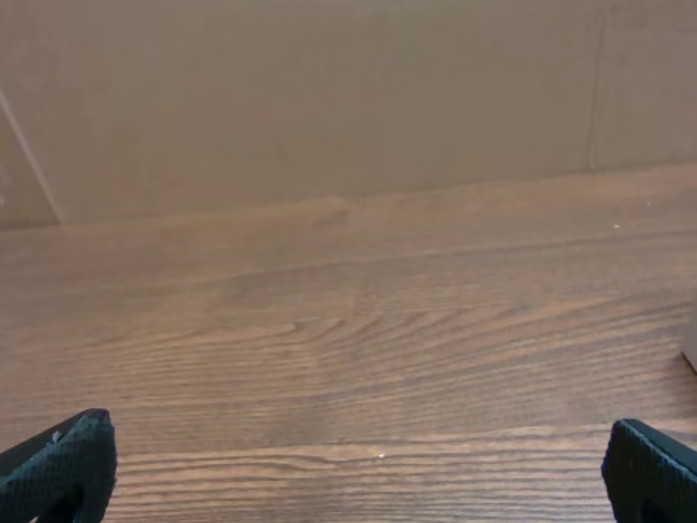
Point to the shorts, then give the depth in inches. I don't see the shorts anywhere in the frame.
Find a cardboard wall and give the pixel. <329, 84>
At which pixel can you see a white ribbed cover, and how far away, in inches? I can't see the white ribbed cover here.
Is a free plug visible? No
